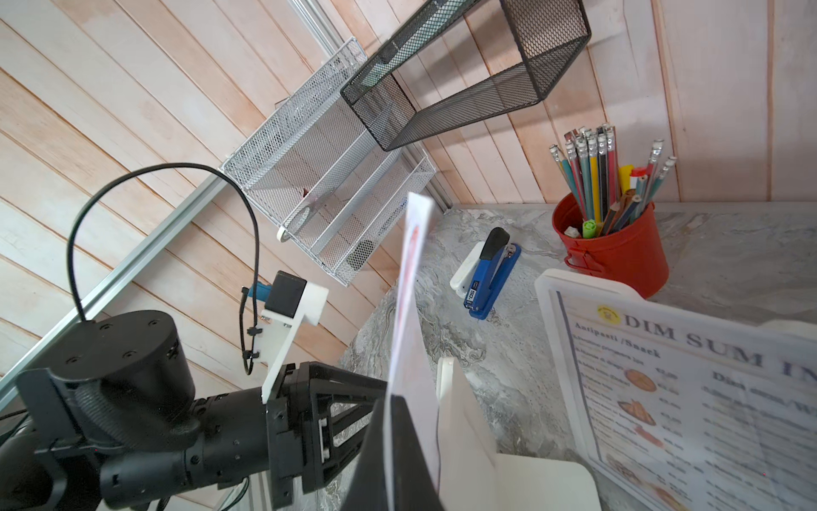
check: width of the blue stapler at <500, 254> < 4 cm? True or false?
False
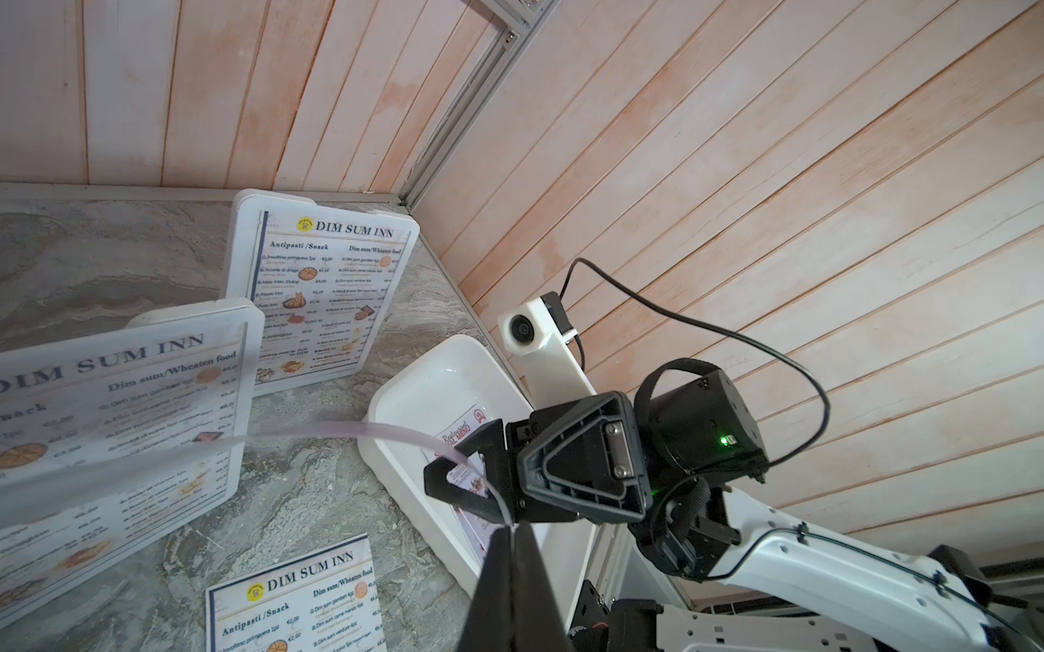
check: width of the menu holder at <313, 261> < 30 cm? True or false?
True
